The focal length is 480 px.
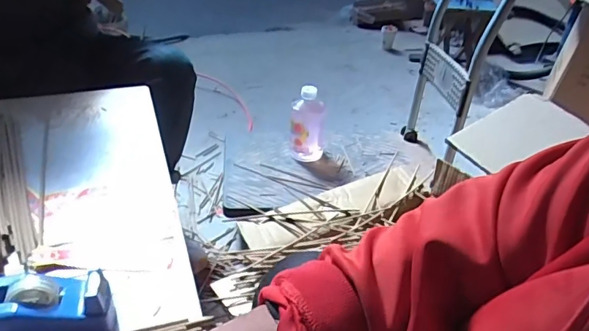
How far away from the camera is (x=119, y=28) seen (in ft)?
7.286

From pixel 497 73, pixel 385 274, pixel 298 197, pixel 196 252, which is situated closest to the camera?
pixel 385 274

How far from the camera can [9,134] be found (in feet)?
2.368

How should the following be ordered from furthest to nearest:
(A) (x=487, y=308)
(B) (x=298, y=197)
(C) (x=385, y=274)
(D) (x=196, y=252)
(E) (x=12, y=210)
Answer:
(D) (x=196, y=252) → (B) (x=298, y=197) → (E) (x=12, y=210) → (C) (x=385, y=274) → (A) (x=487, y=308)

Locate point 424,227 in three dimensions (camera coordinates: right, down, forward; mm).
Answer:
(86, 41, 321)

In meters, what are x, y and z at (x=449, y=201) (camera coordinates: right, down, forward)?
(0.104, 0.024, 0.325)

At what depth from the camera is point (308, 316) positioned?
30.7 cm

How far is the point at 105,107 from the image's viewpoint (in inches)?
31.82

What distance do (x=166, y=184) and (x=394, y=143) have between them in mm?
828

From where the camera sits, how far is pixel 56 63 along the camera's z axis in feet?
3.395

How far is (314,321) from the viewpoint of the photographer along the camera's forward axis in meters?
0.306

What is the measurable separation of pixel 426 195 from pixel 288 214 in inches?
11.74

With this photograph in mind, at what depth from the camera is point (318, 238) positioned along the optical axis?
858mm

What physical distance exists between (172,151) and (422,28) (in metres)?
1.874

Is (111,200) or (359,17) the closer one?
(111,200)

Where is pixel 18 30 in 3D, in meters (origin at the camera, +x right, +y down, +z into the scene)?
(-0.572, -0.281, 1.006)

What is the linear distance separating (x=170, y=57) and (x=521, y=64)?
1690 millimetres

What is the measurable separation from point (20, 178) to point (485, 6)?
1.840 meters

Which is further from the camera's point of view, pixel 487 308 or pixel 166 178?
pixel 166 178

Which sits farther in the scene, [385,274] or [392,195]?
[392,195]

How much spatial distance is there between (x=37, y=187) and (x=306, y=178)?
2.278ft

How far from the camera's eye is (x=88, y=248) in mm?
547

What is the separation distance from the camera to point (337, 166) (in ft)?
4.117
